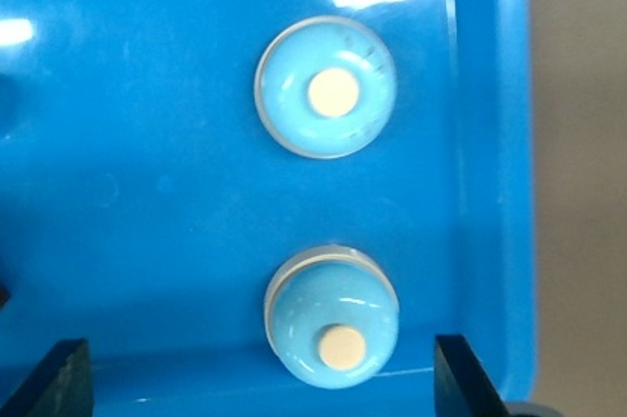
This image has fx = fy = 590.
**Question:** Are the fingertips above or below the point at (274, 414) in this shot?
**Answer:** Above.

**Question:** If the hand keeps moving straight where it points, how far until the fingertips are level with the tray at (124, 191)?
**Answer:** 11.6 cm.

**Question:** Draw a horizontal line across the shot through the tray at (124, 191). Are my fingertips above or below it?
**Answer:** Below.

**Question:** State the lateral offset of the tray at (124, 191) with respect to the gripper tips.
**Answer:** Left by 7.1 cm.

